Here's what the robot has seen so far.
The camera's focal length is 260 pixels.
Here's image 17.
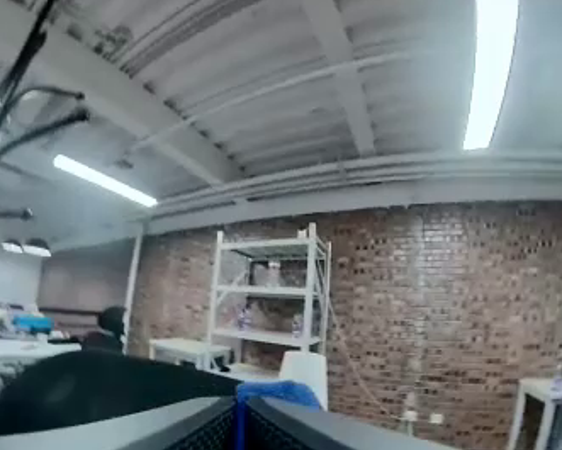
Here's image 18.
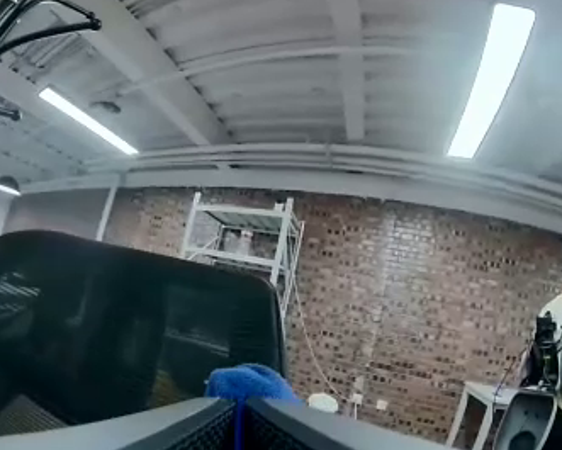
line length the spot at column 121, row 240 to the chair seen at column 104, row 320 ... 3.91 metres
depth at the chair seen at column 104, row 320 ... 0.16 metres
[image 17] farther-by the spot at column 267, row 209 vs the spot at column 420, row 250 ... 0.78 metres
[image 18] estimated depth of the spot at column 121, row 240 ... 3.38 metres
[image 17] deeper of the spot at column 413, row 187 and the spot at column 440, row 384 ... the spot at column 413, row 187
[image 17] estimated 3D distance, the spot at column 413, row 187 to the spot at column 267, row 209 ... 1.60 metres
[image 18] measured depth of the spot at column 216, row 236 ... 2.89 metres
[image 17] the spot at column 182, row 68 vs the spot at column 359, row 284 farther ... the spot at column 359, row 284
